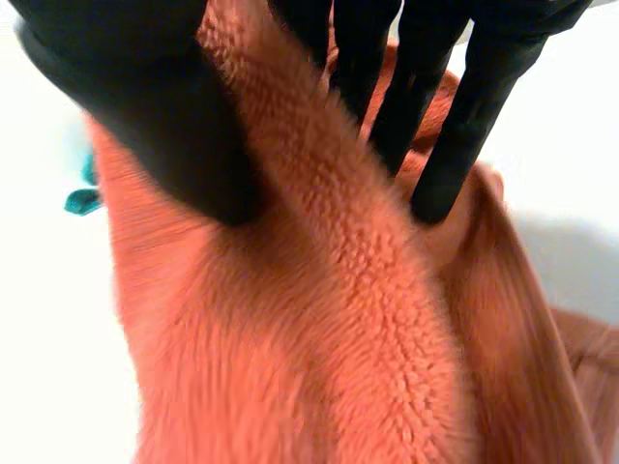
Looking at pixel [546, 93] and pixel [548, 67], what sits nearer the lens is pixel [546, 93].
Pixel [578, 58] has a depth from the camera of 32.2cm.
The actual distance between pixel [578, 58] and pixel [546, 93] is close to 8.2cm.
